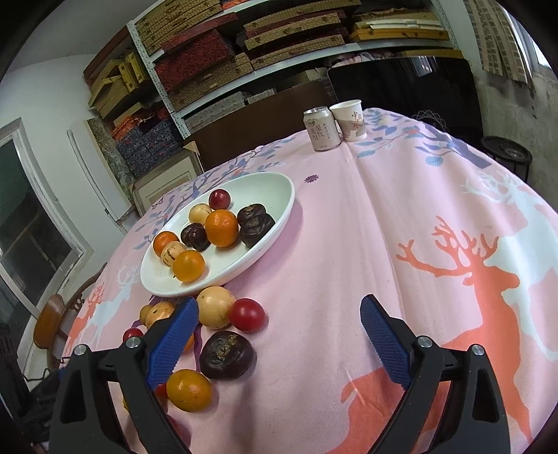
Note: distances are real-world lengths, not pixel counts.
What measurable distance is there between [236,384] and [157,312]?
0.398ft

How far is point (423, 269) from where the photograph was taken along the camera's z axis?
142 millimetres

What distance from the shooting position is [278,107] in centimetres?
102.6

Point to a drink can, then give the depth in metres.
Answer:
(321, 129), 0.397 metres

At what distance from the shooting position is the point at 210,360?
141 millimetres

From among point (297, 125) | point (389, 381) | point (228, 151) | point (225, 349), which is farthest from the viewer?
point (228, 151)

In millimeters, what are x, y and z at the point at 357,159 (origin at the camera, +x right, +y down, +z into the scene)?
(132, -135, 337)

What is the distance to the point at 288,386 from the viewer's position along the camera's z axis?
12.5cm

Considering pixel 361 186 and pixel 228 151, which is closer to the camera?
pixel 361 186

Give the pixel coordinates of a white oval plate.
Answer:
[278, 218]

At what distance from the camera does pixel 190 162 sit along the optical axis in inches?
46.28

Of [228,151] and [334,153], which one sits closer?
[334,153]

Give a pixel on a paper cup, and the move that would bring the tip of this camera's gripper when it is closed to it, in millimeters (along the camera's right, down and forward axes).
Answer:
[349,119], offset (142, -282, 252)

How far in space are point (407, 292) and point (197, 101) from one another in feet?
4.436

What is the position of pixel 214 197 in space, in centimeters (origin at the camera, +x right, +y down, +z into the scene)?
(-11.1, -6.8, 34.6)

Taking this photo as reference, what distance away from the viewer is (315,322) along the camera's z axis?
15.7 cm

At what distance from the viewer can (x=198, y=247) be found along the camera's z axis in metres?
0.285

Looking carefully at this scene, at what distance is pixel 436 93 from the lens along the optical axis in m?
0.751

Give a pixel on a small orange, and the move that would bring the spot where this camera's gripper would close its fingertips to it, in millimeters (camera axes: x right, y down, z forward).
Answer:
(188, 390), offset (-68, 74, -13)

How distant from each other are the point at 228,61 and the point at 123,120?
93.1cm

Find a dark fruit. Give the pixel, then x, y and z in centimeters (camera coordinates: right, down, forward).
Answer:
[227, 354], at (-4.0, 8.8, 14.3)

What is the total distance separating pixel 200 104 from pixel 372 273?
131.1 cm
